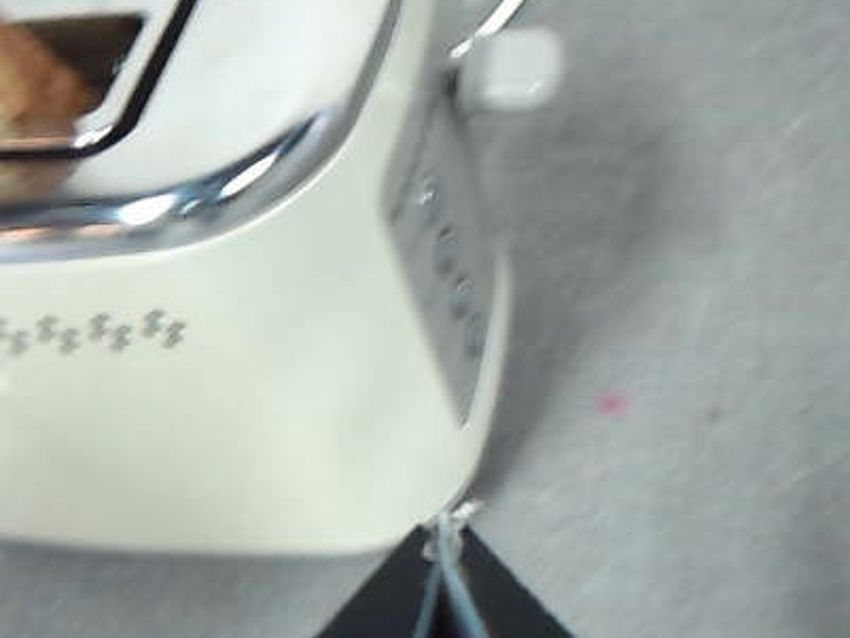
[INFO] the toaster lateral position vs fingertips: Left by 5 cm
[INFO] fingertips to the toaster along approach axis: 10 cm
